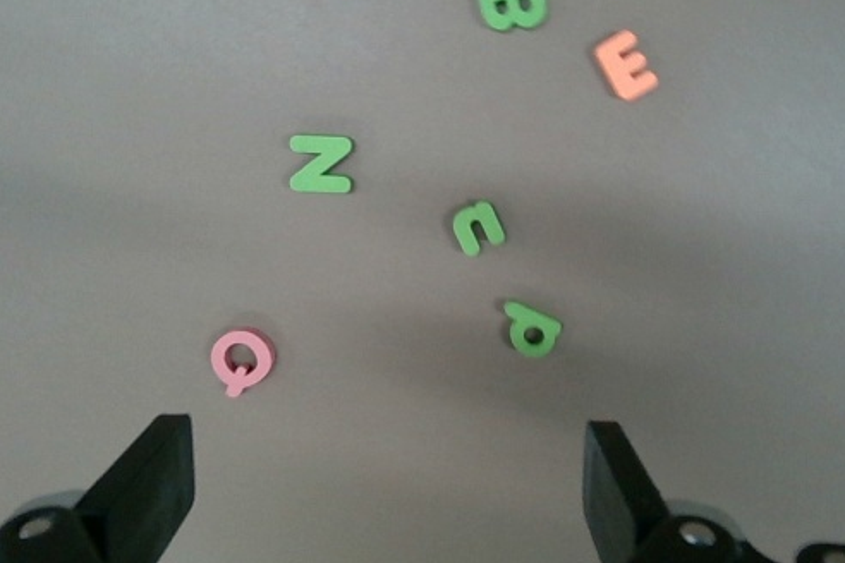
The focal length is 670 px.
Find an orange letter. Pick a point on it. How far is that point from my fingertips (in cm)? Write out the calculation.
Where the fingertips would meet: pixel (389, 451), depth ≈ 16.4 cm
Orange letter: pixel (626, 71), depth ≈ 34.0 cm
Forward = object depth - fingertip depth = 34.0 - 16.4 = 17.6 cm
Right of the fingertips ≈ 11.0 cm
Down from the fingertips ≈ -12.8 cm
Total distance = √(forward² + right² + down²) = √(17.6² + 11.0² + (-12.8)²) = 24.4 cm
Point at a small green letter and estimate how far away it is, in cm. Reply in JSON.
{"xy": [516, 2], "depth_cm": 33.4}
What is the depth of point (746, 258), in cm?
36.3
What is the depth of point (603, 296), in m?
0.365
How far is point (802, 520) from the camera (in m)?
0.387
